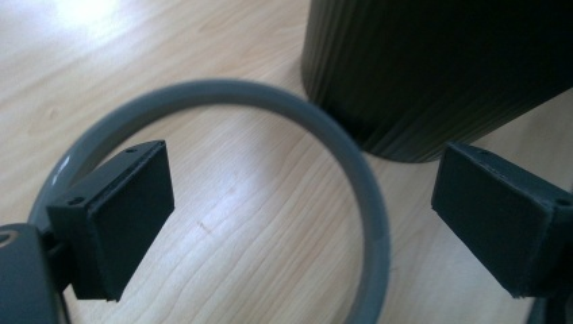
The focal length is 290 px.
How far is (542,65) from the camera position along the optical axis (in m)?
0.148

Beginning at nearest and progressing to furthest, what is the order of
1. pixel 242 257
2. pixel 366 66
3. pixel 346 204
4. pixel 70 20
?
pixel 366 66 → pixel 242 257 → pixel 346 204 → pixel 70 20

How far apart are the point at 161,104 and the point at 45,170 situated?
0.334 feet

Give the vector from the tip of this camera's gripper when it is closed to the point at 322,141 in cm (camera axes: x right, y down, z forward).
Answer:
(2.8, -1.4, 16.0)

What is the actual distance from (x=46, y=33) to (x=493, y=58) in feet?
1.219

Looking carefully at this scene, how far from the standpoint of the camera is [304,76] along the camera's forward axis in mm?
285

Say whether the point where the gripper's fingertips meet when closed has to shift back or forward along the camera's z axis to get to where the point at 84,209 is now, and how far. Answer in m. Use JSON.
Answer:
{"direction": "back", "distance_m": 0.049}

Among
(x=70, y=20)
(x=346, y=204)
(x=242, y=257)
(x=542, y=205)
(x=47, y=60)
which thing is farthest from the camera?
(x=70, y=20)

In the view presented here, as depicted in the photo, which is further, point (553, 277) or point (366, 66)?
point (366, 66)

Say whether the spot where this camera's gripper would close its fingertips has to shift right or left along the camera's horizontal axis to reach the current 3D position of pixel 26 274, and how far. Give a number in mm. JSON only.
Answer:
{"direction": "left", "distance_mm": 51}

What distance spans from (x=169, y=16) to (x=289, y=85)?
15.2cm

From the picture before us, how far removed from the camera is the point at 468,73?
161mm

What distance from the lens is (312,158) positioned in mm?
263

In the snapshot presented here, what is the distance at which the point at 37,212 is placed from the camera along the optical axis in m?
0.193

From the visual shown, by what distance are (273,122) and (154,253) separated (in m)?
0.146

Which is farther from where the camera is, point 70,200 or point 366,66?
point 366,66

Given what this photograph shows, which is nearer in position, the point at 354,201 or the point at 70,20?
the point at 354,201

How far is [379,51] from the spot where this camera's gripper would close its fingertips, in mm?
109

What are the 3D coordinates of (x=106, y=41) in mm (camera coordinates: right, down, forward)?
(-178, -120, 288)

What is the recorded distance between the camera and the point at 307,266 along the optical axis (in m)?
0.224

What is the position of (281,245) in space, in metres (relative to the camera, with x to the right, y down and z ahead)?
(-0.004, 0.065, 0.228)

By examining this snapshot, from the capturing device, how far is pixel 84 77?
26.7cm

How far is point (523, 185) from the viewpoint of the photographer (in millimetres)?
65

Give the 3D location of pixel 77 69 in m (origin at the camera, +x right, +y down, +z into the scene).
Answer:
(-0.194, -0.086, 0.270)

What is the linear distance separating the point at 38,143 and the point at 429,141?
0.313m

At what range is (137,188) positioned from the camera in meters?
0.075

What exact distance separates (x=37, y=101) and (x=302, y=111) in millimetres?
230
